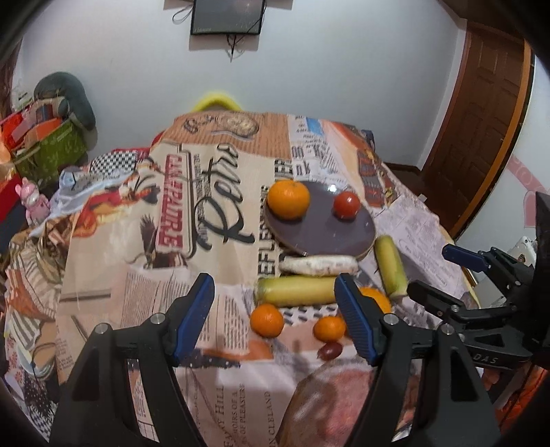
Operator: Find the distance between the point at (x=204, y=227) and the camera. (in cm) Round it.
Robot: 31
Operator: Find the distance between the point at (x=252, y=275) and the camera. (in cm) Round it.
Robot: 27
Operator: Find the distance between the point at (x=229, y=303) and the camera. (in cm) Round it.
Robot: 24
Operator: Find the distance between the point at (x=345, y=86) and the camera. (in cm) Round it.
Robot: 124
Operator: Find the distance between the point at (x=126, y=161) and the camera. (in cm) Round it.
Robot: 64
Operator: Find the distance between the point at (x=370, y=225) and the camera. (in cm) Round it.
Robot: 35
